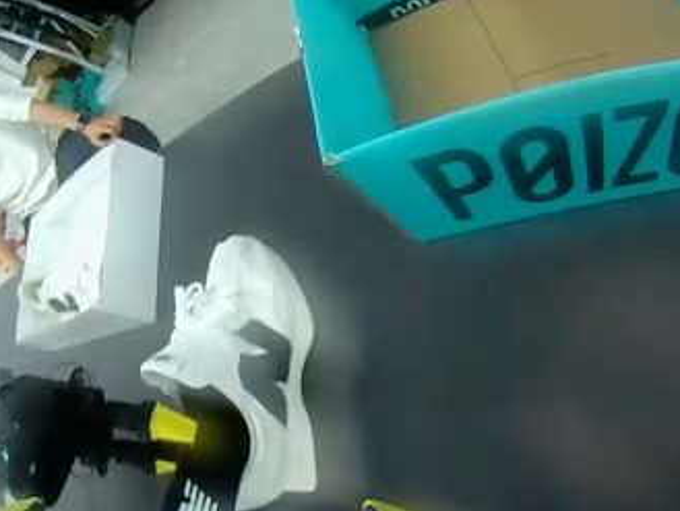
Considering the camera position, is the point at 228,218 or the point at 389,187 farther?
the point at 228,218

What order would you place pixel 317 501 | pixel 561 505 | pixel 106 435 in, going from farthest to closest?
pixel 317 501 → pixel 106 435 → pixel 561 505

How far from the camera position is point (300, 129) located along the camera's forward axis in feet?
1.744

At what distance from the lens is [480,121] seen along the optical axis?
241 millimetres

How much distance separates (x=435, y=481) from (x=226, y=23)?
2508 millimetres

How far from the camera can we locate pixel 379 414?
37.9 cm

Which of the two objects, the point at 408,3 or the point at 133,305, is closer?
the point at 408,3

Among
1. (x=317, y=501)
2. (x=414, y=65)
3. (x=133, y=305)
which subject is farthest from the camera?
(x=133, y=305)

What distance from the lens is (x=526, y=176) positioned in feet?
0.966

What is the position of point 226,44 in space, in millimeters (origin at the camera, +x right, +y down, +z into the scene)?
(-522, -1172, 2144)

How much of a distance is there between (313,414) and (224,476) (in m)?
0.126

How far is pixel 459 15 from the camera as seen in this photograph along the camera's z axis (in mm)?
441

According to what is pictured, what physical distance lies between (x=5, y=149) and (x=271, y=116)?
113.0 centimetres

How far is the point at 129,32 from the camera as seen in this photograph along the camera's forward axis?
2980mm

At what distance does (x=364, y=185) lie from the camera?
0.310 m

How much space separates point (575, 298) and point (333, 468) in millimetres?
270

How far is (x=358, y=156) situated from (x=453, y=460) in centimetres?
24.8

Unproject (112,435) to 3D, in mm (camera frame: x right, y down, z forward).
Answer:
(-194, 154, 318)

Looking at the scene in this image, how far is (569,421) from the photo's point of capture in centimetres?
29.4

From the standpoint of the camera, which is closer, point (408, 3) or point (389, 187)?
point (389, 187)

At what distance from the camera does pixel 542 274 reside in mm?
340

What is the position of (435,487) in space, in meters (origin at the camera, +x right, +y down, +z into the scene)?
(0.092, 0.187, 0.331)

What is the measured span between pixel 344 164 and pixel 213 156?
1.270 ft
